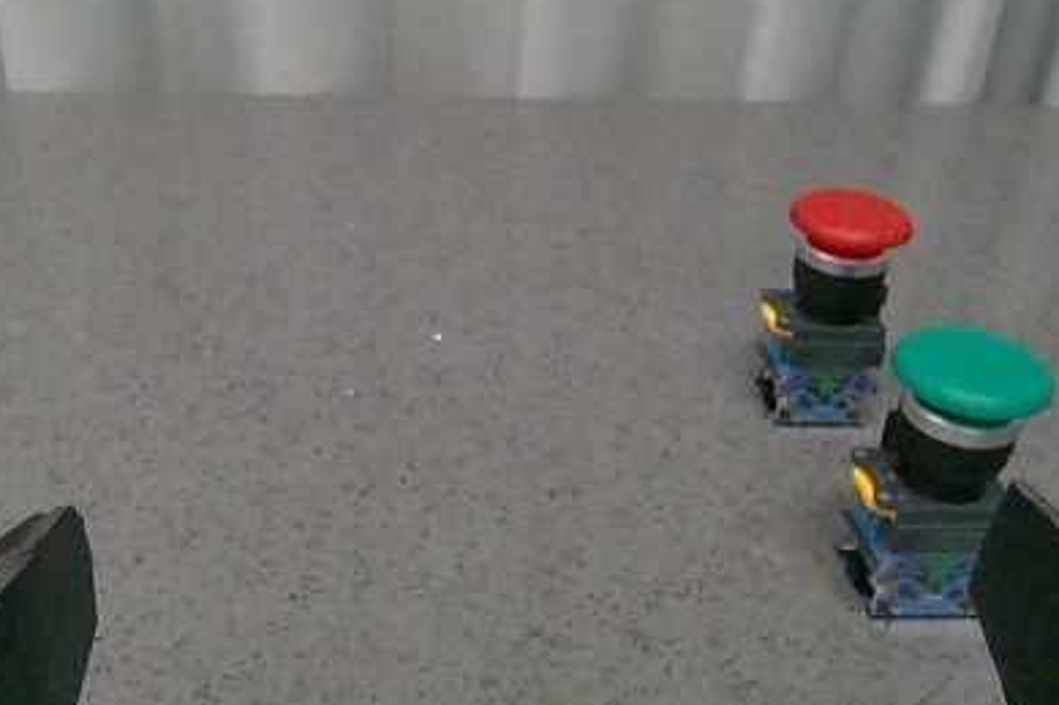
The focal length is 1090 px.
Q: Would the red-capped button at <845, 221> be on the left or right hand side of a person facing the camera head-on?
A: left
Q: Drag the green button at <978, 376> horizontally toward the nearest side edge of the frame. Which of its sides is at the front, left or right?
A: right
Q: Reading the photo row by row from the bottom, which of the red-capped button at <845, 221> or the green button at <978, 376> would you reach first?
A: the green button
